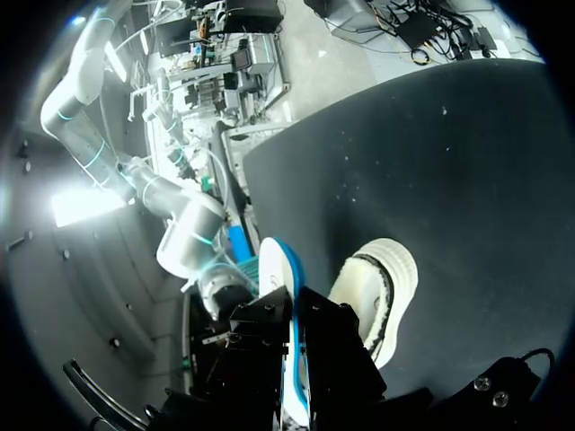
Prompt: I'd like to know the distance between the surface at (302, 241) and the surface at (225, 268).
Response: 168 millimeters

Prompt: Tell me the distance from the viewpoint to the surface at (322, 77).
Response: 1061 millimeters

Prompt: What is the depth value of the surface at (225, 268)?
Response: 356 millimeters

Prompt: Estimate depth: the surface at (244, 258).
Response: 1520 millimeters

Prompt: Which object, the surface at (197, 309) or the surface at (302, 241), has more distance to the camera?
Response: the surface at (197, 309)

Prompt: The surface at (213, 81) is how far from the camera?
Response: 2665 millimeters

Prompt: Depth reading at the surface at (401, 136)?
Response: 132 millimeters

Prompt: How far from the surface at (197, 309) is the surface at (213, 81)?
Response: 5282 millimeters

